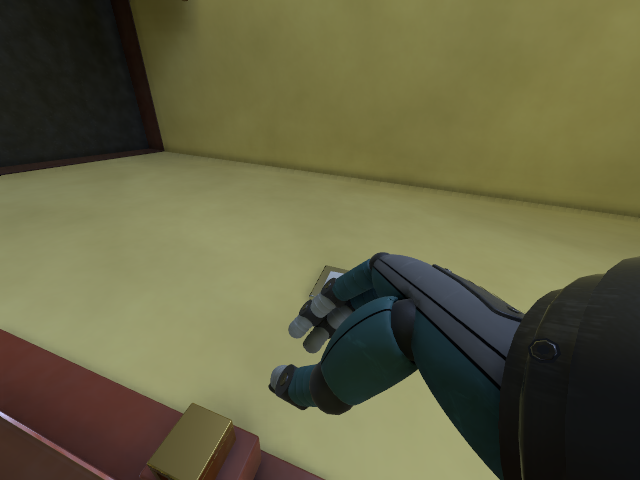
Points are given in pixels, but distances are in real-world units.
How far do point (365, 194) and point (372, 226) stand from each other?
0.860 ft

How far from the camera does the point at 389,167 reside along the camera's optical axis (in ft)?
3.145

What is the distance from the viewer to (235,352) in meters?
0.269

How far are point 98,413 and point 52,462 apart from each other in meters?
0.061

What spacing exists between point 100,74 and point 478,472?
1623 mm

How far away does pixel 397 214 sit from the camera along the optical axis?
67.6cm

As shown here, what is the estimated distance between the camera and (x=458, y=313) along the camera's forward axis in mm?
60

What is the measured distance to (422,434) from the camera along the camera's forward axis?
0.211 metres

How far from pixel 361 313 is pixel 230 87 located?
121.7 centimetres

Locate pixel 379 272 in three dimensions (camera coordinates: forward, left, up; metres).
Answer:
(0.101, -0.025, -0.014)

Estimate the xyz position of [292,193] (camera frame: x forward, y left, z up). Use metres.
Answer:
(0.782, 0.090, 0.153)

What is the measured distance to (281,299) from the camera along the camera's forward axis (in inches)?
13.69

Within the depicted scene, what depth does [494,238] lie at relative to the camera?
576 mm

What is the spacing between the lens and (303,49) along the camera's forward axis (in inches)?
34.32

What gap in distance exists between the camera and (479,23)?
706 mm

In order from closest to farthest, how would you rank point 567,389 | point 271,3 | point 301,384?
point 567,389, point 301,384, point 271,3

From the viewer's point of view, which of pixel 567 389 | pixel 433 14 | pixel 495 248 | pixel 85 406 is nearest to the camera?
pixel 567 389

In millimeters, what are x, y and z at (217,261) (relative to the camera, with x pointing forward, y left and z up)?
(421, 181, -38)

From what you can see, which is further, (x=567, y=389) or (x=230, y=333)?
(x=230, y=333)

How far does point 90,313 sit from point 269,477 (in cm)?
29.7

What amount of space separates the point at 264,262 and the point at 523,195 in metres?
0.962

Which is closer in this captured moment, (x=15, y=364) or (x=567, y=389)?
(x=567, y=389)

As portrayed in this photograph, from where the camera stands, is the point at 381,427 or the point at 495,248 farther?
the point at 495,248
